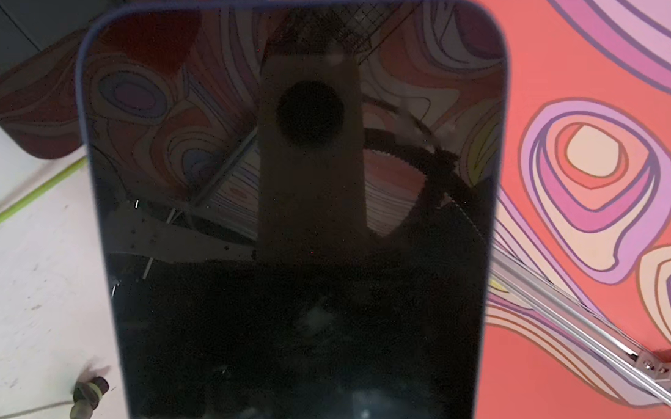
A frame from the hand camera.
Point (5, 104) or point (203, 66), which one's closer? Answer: Point (203, 66).
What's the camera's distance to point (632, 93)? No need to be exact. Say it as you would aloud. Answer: Thirty-eight centimetres.
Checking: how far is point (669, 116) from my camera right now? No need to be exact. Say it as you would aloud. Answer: Thirty-eight centimetres.
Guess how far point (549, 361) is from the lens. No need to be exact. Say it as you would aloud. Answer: Sixty-three centimetres.
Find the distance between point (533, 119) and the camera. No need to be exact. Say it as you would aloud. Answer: Forty-six centimetres.
